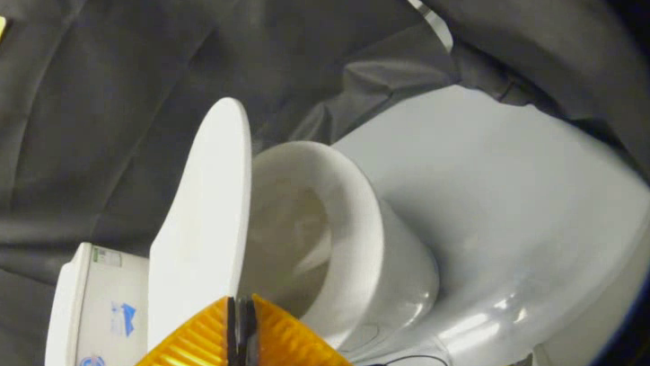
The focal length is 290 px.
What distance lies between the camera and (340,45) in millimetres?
820

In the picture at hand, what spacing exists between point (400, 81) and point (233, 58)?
1.755 ft

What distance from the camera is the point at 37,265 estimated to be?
2.756ft

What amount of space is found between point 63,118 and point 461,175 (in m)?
1.169

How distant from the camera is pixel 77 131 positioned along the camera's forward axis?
663 millimetres

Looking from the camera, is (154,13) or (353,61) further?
(353,61)

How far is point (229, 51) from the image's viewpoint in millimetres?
762

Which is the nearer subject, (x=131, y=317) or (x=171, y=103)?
(x=131, y=317)

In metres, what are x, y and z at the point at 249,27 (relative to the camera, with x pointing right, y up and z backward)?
(-0.188, 0.528, -0.717)

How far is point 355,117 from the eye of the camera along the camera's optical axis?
1011 millimetres

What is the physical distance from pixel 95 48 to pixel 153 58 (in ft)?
0.606

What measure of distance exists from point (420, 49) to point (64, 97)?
1.125 meters

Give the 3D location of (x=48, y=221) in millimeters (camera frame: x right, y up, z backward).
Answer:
(-1141, -200, -794)

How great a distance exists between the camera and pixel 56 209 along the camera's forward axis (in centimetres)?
78.6

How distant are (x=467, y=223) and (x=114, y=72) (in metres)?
1.042

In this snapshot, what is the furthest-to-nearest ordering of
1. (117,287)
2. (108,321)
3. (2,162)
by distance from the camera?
(2,162), (117,287), (108,321)

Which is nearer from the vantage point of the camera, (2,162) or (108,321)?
(108,321)

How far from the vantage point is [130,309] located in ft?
1.336

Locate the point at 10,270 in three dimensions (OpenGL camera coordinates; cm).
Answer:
(-145.8, -52.1, -68.2)

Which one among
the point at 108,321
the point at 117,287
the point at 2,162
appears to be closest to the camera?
the point at 108,321

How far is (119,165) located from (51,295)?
91.6 centimetres

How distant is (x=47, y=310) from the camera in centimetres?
74.3

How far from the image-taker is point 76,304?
321 mm
